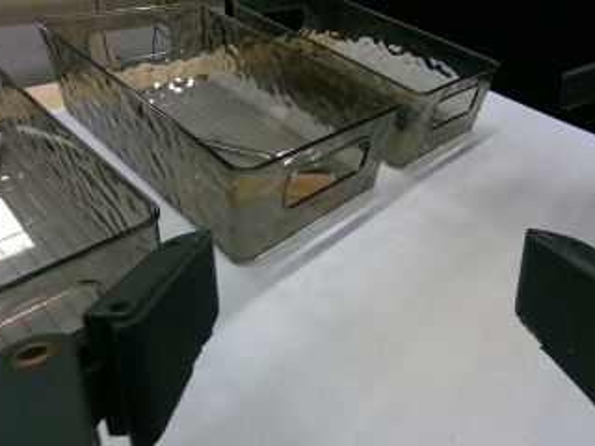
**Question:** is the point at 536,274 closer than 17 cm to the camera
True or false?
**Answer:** True

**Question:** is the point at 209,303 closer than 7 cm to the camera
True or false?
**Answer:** False

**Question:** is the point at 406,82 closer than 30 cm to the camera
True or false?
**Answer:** False

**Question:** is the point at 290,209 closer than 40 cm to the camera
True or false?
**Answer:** True

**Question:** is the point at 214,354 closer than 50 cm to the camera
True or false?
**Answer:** True

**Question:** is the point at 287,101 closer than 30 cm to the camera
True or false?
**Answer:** False

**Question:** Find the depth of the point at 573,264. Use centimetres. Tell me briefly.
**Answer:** I'd say 7.1 cm.

